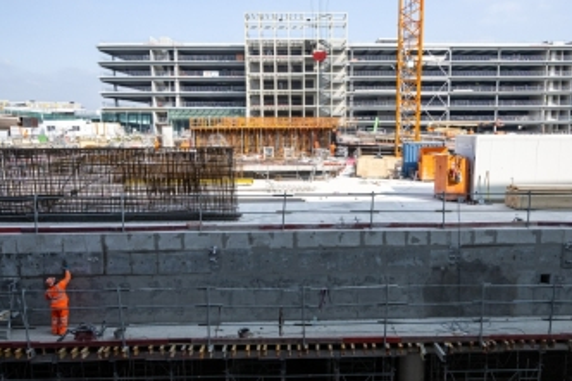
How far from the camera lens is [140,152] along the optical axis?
1439 cm

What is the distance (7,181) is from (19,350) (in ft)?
21.0

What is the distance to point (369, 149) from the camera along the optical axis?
4601 cm

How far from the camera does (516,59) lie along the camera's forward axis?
232 feet

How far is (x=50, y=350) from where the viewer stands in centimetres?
1037

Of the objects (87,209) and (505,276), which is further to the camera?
(87,209)

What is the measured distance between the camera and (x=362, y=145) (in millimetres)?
44159

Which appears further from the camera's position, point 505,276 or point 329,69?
point 329,69

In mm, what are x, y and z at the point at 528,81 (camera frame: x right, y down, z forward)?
(39212, -17565, 70115)

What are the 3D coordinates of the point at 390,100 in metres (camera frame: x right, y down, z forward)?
(16.94, -14.49, 71.29)

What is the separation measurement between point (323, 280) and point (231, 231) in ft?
8.83

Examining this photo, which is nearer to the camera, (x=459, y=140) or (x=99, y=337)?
(x=99, y=337)

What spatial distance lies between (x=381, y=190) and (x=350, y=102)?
55895mm

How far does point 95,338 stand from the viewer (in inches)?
420

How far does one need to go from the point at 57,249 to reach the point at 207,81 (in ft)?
209

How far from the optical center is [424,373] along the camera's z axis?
11.4 m

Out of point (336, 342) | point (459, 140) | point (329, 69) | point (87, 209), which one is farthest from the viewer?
point (329, 69)

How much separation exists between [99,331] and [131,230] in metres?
2.68

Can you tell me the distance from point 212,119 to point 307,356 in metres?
47.4

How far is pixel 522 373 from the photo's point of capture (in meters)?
10.9

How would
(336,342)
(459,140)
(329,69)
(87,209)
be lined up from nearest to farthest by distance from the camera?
(336,342) → (87,209) → (459,140) → (329,69)

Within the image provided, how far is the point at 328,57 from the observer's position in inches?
2546

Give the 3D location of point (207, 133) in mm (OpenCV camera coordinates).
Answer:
(-8465, -6260, 49572)
